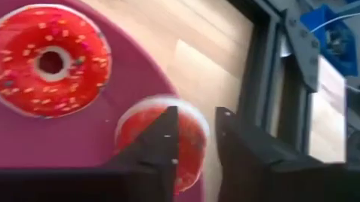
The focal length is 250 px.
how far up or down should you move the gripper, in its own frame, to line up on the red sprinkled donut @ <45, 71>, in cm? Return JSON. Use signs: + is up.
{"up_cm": 2.2}

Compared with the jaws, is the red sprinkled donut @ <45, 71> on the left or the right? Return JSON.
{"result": "left"}

